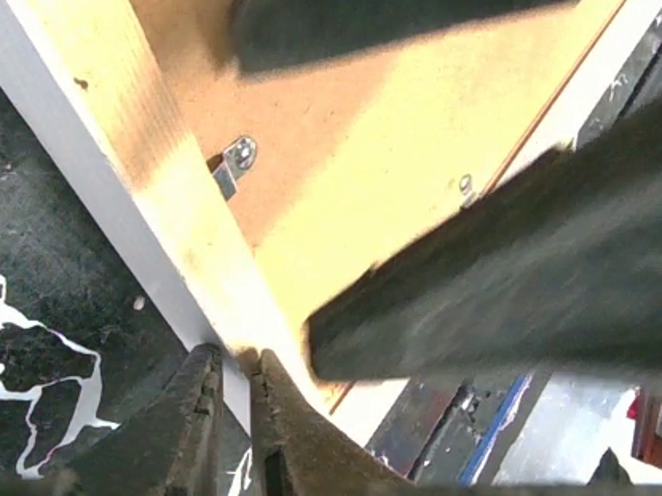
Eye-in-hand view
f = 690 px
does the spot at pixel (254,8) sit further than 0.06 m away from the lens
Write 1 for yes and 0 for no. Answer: 1
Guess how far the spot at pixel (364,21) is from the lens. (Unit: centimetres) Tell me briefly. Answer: The depth of the spot at pixel (364,21) is 12.0 cm.
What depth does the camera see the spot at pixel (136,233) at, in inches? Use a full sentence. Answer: The spot at pixel (136,233) has a depth from the camera of 4.4 in.
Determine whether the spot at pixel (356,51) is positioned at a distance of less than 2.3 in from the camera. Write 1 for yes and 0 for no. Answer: 0
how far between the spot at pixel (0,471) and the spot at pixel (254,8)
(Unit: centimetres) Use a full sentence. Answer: The Euclidean distance from the spot at pixel (0,471) to the spot at pixel (254,8) measures 9.7 cm.
